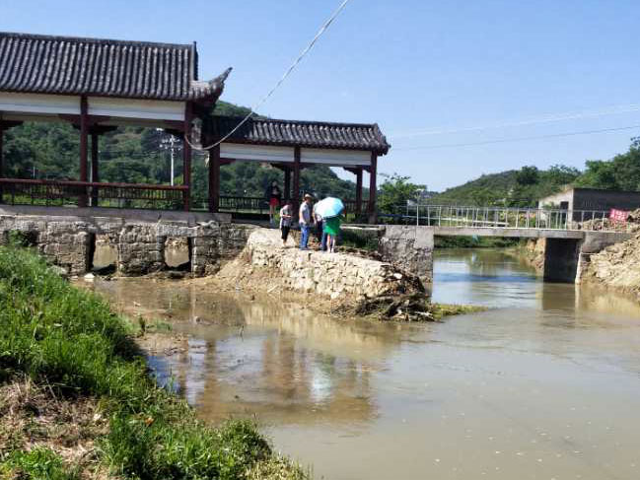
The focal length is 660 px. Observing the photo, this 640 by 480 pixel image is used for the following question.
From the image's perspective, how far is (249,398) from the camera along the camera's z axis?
292 inches

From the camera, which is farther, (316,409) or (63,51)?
(63,51)

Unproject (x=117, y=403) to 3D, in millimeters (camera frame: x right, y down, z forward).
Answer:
(-1739, 1409, 5739)

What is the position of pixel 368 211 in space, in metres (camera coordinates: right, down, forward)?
(1.52, -0.90, 20.81)

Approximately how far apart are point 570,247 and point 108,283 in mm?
16175

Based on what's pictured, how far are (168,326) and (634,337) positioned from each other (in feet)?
28.3

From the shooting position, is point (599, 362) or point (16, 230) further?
point (16, 230)

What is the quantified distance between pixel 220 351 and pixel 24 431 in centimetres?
479

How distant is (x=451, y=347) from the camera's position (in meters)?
10.5

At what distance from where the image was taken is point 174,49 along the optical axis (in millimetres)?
19068

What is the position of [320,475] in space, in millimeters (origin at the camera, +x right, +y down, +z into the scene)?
(1, 1932, 5438)

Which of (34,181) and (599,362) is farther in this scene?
(34,181)

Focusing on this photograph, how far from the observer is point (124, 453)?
4.59 metres

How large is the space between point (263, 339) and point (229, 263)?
24.1 ft

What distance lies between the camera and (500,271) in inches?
1078

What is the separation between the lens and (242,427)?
18.6ft

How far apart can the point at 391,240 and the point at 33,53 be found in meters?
11.5

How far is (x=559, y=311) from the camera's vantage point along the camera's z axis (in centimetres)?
1573

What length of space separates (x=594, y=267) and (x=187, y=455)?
67.8ft

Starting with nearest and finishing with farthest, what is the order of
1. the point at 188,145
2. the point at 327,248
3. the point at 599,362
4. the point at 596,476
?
the point at 596,476, the point at 599,362, the point at 327,248, the point at 188,145

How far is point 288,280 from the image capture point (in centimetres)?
1490

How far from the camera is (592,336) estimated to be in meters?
12.4

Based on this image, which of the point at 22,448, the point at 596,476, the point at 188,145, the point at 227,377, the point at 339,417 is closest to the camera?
the point at 22,448
